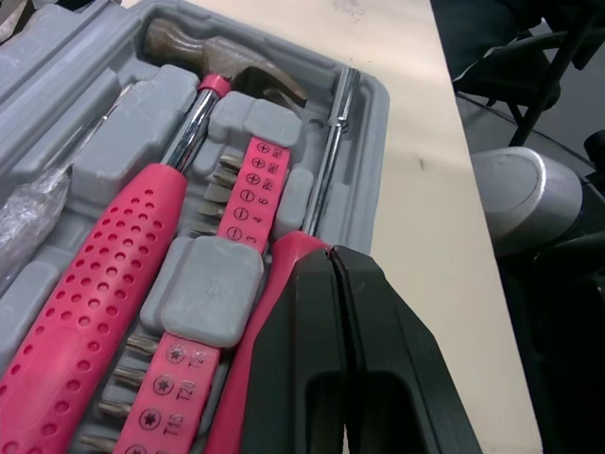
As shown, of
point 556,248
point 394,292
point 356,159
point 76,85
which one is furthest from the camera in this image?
point 556,248

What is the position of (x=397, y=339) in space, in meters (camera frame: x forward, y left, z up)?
(0.063, -0.016, -0.019)

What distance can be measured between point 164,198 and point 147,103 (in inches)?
1.66

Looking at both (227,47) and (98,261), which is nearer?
(98,261)

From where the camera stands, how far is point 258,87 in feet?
0.548

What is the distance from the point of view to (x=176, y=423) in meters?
0.090

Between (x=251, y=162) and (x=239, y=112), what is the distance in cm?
2.6

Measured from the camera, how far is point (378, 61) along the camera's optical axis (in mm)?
242

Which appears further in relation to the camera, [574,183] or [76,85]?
[574,183]

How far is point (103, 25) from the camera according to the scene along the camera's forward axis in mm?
147

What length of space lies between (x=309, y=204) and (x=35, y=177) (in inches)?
3.47

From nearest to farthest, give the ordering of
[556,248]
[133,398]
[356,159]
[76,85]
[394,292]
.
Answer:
[394,292], [133,398], [76,85], [356,159], [556,248]

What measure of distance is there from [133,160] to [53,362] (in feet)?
0.214

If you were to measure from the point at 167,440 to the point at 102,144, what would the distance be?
9.2cm

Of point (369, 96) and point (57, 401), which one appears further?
point (369, 96)

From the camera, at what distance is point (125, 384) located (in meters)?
0.098

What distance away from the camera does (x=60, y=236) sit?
117 mm

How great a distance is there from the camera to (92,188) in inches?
4.71

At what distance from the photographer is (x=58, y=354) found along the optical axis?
9.1 centimetres

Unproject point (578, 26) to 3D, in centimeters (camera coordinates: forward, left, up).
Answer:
(84.6, -63.0, 45.7)

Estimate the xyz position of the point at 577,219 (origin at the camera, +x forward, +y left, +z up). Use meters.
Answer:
(0.287, -0.214, 0.005)

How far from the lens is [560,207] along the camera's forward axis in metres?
0.283

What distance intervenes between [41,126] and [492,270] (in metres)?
0.184
